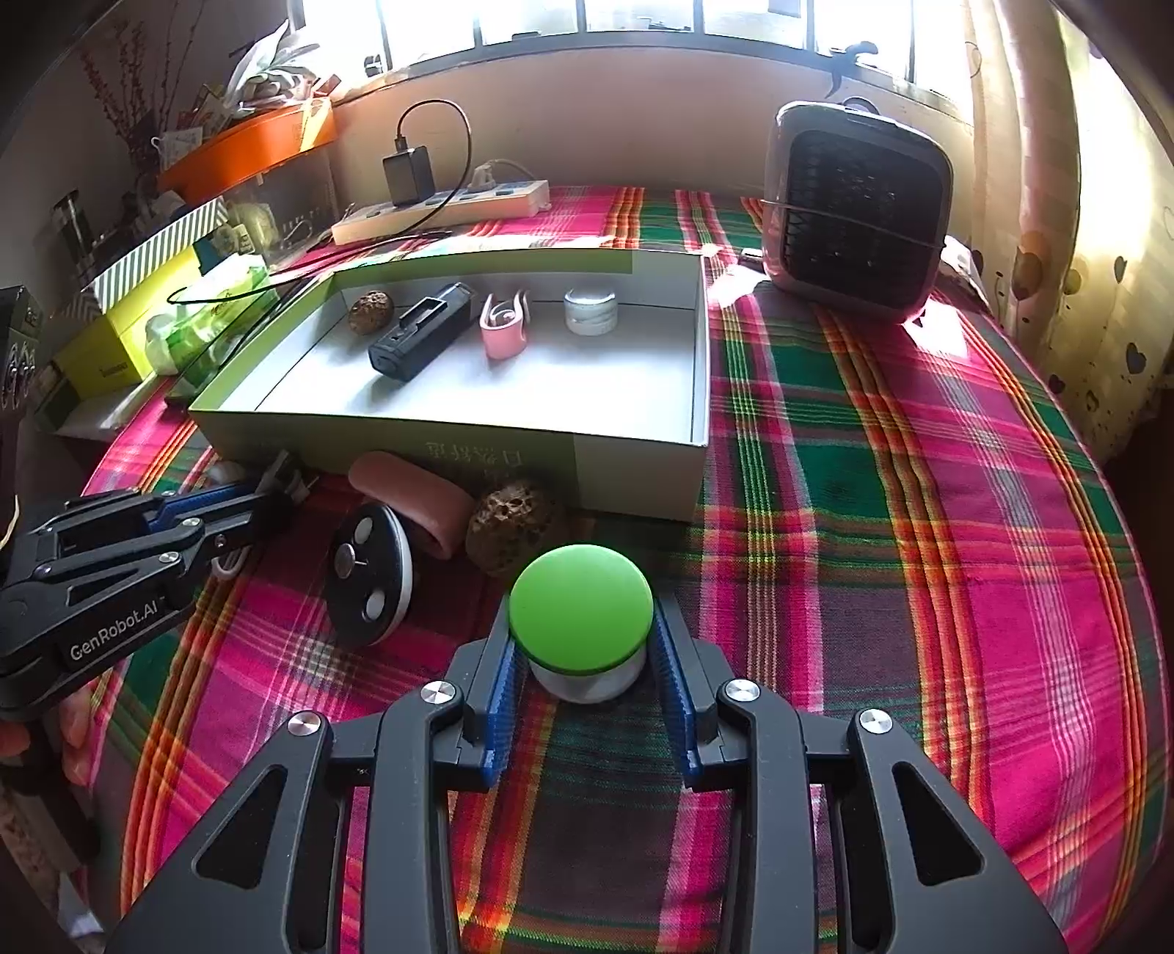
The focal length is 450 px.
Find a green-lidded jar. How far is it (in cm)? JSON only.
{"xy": [580, 610], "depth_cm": 10.0}
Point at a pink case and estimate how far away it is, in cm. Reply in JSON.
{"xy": [415, 497], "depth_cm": 13.5}
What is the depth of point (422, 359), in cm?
21.1
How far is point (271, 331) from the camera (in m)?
0.210
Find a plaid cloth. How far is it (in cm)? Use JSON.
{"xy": [918, 513], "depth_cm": 14.3}
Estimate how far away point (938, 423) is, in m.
0.174
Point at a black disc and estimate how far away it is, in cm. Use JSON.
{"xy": [367, 569], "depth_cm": 12.3}
